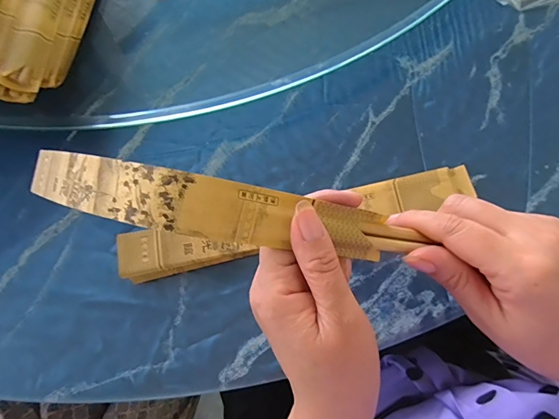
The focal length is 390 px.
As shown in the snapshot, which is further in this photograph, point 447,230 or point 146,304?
point 146,304

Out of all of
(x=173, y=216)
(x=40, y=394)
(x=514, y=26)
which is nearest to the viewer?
(x=173, y=216)

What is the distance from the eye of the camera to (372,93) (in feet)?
1.161

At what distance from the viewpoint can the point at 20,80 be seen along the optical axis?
29.2cm

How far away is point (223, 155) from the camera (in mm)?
339

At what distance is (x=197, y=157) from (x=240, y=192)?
0.161 meters

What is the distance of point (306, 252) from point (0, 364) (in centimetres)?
25.7

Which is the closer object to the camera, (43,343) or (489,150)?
(43,343)

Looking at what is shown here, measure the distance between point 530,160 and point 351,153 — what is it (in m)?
0.149

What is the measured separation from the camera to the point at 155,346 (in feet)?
0.967

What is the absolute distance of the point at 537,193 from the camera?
1.062 feet

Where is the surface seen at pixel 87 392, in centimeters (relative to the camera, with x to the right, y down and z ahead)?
(-13.9, 13.3, 28.6)

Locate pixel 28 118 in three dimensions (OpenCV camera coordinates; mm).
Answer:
(-200, -73, 313)

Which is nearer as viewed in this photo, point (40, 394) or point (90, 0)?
point (40, 394)

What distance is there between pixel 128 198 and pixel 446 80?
29.9cm

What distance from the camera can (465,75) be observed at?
35.8 cm

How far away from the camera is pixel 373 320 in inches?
11.80

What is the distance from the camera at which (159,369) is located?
29.0 cm

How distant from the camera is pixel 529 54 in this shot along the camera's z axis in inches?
14.27

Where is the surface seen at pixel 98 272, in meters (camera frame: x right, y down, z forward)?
(-0.142, 0.049, 0.310)

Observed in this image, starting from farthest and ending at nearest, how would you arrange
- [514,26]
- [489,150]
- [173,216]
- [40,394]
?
1. [514,26]
2. [489,150]
3. [40,394]
4. [173,216]

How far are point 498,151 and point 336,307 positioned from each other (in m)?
0.236

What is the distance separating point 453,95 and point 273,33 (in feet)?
0.577
